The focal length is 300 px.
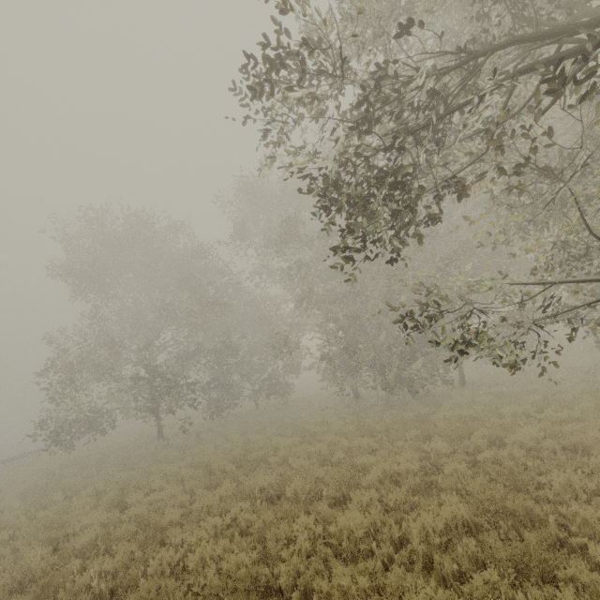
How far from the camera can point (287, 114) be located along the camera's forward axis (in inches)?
193

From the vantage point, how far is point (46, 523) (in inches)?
374

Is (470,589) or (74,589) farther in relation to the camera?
(74,589)

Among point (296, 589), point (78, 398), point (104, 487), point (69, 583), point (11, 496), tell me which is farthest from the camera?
point (78, 398)

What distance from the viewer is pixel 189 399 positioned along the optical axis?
687 inches

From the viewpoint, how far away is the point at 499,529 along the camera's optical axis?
16.8ft

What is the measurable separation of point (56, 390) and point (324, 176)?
19.1 meters

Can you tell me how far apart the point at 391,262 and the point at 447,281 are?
37.4 ft

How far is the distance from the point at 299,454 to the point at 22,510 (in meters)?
10.9

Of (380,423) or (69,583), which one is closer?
(69,583)

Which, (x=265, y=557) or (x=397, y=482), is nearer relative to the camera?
(x=265, y=557)

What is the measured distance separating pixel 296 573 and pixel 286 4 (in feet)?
26.1

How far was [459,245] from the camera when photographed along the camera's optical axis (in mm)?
14734

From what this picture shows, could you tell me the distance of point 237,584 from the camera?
195 inches

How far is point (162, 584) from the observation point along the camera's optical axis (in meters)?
5.16

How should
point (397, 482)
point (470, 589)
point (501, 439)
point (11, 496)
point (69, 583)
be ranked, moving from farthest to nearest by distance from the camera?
point (11, 496) → point (501, 439) → point (397, 482) → point (69, 583) → point (470, 589)

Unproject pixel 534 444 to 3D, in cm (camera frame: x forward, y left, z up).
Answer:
(796, -623, -385)

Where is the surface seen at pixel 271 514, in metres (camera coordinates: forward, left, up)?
(6.48, 0.62, -4.63)

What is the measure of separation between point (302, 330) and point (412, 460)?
52.2 ft

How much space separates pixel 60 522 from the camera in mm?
8852

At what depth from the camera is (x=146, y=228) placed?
69.7 feet

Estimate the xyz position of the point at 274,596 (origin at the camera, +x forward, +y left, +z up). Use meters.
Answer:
(4.65, 0.40, -4.60)

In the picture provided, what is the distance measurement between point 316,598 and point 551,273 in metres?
7.74
